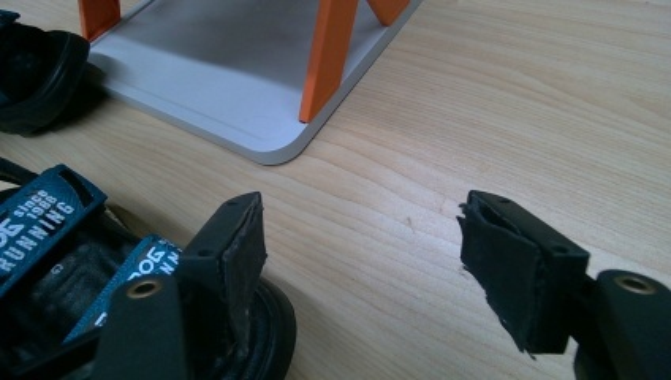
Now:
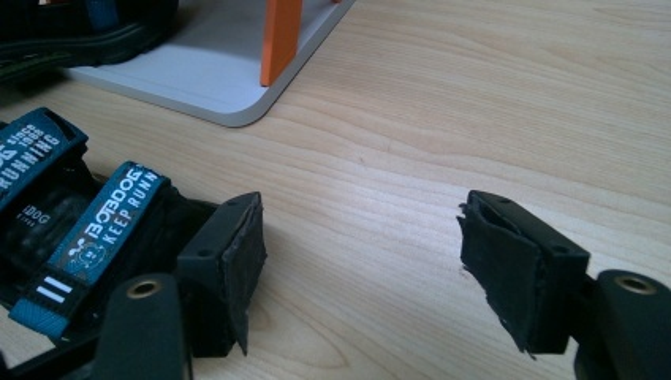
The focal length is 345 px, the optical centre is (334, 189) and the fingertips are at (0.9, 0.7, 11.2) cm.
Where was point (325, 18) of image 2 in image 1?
[373, 43]
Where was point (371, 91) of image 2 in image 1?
[422, 134]
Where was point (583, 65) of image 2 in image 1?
out of view
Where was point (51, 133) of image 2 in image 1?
[65, 200]
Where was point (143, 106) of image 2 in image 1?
[171, 131]
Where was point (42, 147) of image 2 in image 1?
[54, 218]
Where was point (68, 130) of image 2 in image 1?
[85, 193]
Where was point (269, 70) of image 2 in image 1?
[310, 105]
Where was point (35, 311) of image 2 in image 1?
out of view
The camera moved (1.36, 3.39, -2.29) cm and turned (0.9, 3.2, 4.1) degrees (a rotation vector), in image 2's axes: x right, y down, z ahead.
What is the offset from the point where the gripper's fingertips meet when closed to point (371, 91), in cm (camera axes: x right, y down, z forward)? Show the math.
Same point in image 1: (422, 134)
Lens distortion: small
Without the rotation = (422, 134) rotated by (-0.9, -3.2, -4.1) degrees = (398, 135)
Parallax in y = 135 − 91 = 44 px
Pixels from centre = 135 − 189 = -54 px
Depth = (focal length × move down − pixels from centre × move ahead) / parallax = (345 × 3.39 − (-54) × (-2.29)) / 44 = (1169.55 − 123.66) / 44 = 1045.89 / 44 = 23.8 cm
Right of the camera = (x − centre x) × depth / focal length = (371 − 334) × 23.8 / 345 = 2.6 cm
Down from the camera = (y − centre y) × depth / focal length = (91 − 189) × 23.8 / 345 = -6.8 cm
From the fingertips = (right, down, depth) − fingertips = (2.6, -6.8, 23.8) − (0.9, 0.7, 11.2) = (1.7, -7.5, 12.6) cm
Between the fingers? no
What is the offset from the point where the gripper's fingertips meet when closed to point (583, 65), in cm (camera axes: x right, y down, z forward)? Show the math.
Same point in image 1: out of view, so can't triangulate
Estimated depth ≈ 22.1 cm
Right of the camera ≈ 16.1 cm
Down from the camera ≈ -8.0 cm
From the fingertips = (right, down, depth) − fingertips = (16.1, -8.0, 22.1) − (0.9, 0.7, 11.2) = (15.2, -8.7, 10.9) cm
Between the fingers? no
